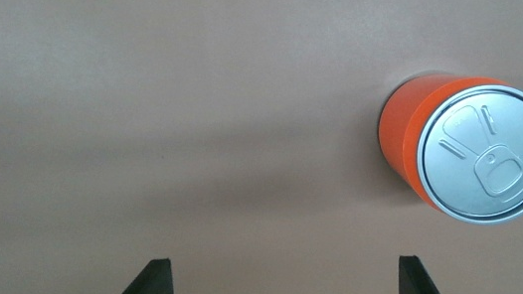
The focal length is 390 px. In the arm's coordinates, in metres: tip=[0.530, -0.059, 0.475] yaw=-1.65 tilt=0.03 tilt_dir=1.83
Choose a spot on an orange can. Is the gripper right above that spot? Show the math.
Orange can: pixel (468, 150)
Spot straight below the gripper: (309, 122)
Gap right in the image ≈ 0.185 m
Gap up in the image ≈ -0.007 m
Image right, in the arm's axes = (cos(yaw), sin(yaw)) = (cos(-1.65), sin(-1.65)) = (-0.079, -0.997)
Image up, in the arm's axes = (-sin(yaw), cos(yaw)) = (0.997, -0.079)
Move = gap right × image right + gap up × image up = 0.185 × (-0.079, -0.997) + (-0.007) × (0.997, -0.079) = (-0.022, -0.184) m
Target = tip + move = (0.530, -0.059) + (-0.022, -0.184) = (0.508, -0.243) m
Length of the move = √((-0.022)² + (-0.184)²) = 0.185 m
Lined up (within 0.02 m)? 0.185 ≥ 0.02, so no
